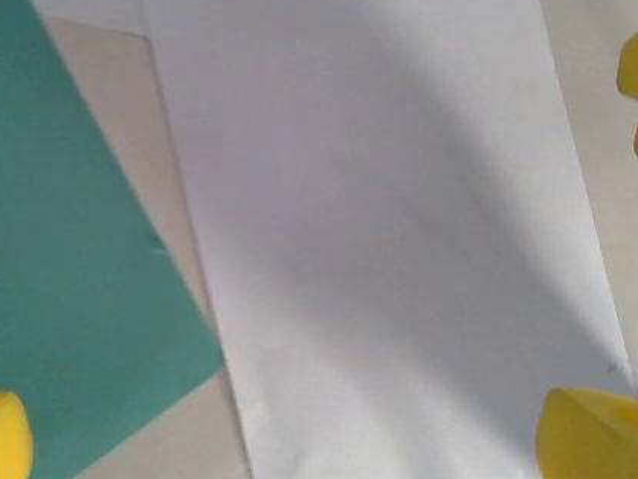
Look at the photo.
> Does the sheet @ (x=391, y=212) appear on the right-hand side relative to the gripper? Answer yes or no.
yes
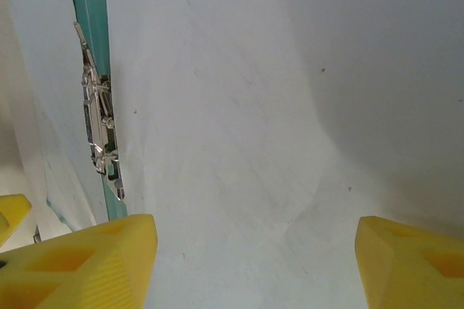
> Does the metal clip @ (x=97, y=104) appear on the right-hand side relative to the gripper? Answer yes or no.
no
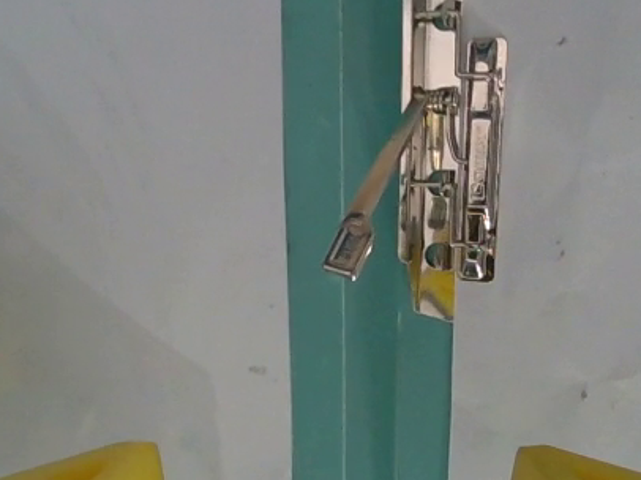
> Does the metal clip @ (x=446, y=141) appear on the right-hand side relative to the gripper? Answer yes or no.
yes
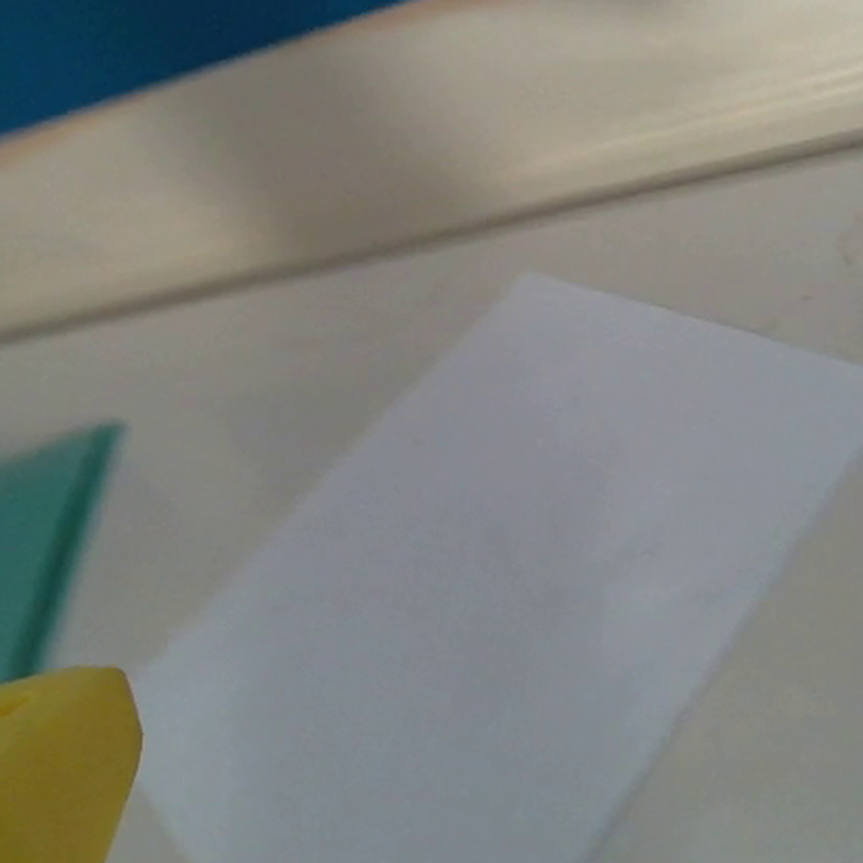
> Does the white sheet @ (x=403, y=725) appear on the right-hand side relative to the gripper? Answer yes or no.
no
